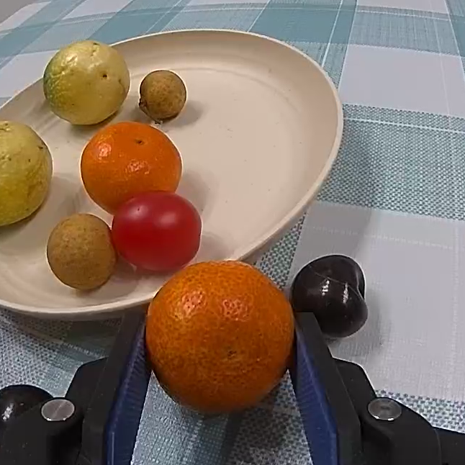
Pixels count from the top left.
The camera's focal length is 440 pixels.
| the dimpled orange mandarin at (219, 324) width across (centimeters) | 3.7 |
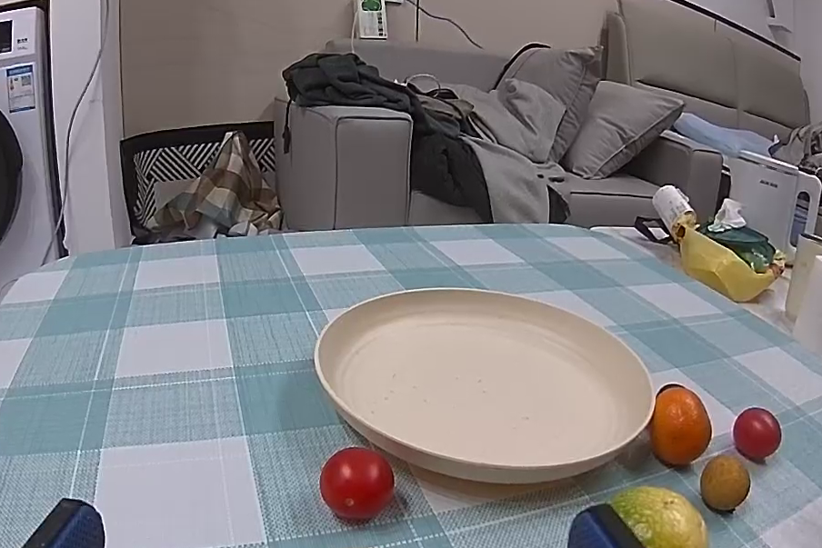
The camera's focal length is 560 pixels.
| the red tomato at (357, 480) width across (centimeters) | 3.3 |
